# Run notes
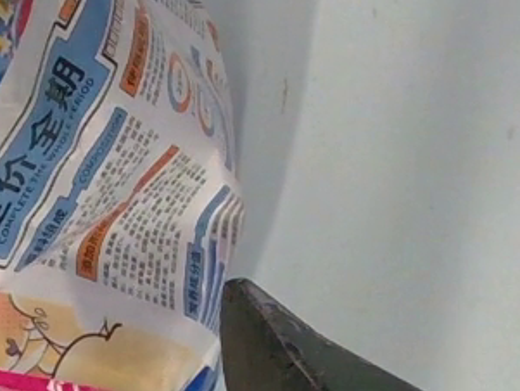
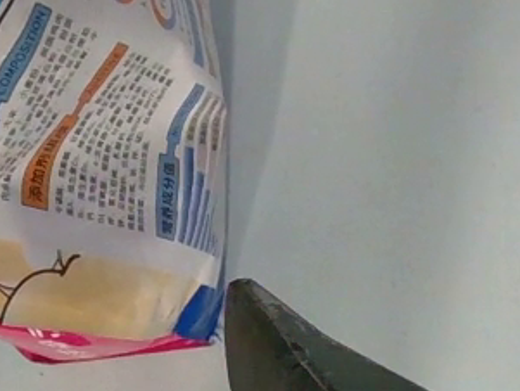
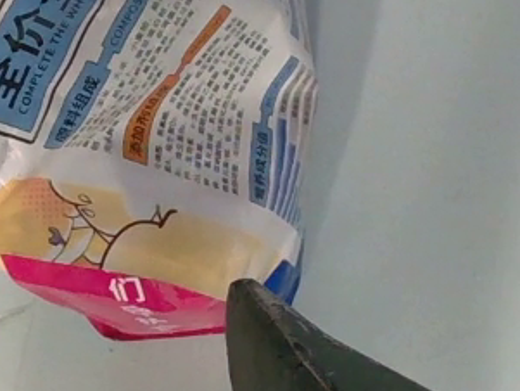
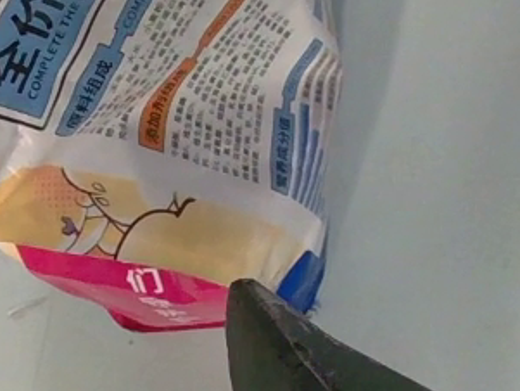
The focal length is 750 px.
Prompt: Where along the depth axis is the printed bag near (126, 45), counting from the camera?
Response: approximately 0.228 meters

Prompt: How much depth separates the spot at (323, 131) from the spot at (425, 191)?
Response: approximately 0.094 meters

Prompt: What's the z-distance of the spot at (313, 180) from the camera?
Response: approximately 0.334 meters

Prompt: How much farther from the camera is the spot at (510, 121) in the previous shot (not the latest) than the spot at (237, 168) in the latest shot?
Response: 0.147 meters

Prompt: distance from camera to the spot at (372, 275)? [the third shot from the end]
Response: approximately 0.426 meters

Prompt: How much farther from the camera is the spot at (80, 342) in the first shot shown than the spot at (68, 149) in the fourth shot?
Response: 0.050 meters

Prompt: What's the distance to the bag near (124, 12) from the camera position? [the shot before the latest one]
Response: approximately 0.231 meters

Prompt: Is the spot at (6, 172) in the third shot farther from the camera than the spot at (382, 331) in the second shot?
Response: no

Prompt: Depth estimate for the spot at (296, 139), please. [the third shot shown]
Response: approximately 0.342 meters

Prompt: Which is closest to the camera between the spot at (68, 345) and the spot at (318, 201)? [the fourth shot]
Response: the spot at (318, 201)

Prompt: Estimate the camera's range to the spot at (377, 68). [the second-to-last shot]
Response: approximately 0.457 meters

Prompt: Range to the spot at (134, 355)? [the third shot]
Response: approximately 0.451 meters

